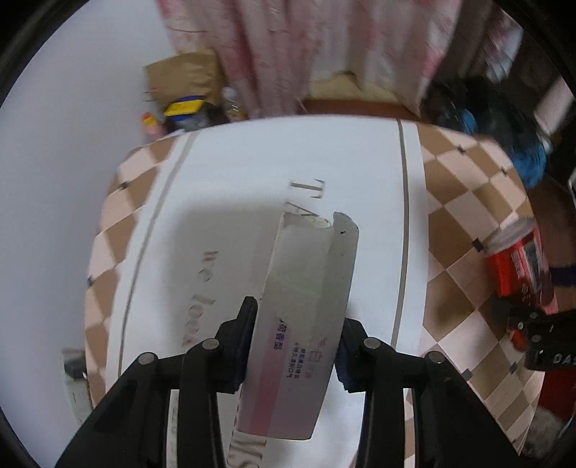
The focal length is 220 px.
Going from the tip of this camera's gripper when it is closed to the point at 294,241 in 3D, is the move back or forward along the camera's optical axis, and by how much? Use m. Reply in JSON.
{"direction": "back", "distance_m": 0.043}

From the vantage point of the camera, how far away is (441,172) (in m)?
0.175

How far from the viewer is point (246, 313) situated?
96 millimetres

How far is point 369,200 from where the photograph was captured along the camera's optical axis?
16.9cm

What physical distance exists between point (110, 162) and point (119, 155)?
52 mm

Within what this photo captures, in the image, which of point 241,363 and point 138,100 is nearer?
point 241,363

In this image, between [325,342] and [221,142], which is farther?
[221,142]

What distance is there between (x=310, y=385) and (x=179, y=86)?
0.927 metres

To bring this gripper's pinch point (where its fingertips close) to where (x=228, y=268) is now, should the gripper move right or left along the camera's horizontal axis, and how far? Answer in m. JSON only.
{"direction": "left", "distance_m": 0.045}

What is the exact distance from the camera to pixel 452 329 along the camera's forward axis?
131 millimetres

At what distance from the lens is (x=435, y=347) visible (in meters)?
0.129

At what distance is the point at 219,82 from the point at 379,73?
73.9 centimetres

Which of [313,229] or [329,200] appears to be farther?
[329,200]

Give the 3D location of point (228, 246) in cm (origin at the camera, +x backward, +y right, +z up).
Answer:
(-16.5, -4.7, -0.2)

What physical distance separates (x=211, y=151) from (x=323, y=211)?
127 millimetres

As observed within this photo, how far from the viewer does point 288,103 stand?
2.150 feet

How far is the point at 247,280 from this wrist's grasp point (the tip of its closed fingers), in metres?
0.039

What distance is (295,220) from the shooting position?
0.090 meters

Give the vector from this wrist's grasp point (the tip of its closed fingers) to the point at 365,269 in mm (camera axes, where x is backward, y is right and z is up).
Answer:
(-22, 55, 16)

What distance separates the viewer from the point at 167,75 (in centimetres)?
54.2

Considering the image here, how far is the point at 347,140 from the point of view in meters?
0.191

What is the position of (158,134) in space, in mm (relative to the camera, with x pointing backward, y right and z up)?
(-646, -495, 410)

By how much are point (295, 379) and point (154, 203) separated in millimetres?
197

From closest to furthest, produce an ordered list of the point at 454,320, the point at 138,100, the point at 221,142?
the point at 454,320, the point at 221,142, the point at 138,100

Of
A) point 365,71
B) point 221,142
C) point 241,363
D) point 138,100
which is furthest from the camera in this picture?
point 365,71

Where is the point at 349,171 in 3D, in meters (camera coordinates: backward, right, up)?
(-0.179, 0.051, 0.062)

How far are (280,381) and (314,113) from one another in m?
0.924
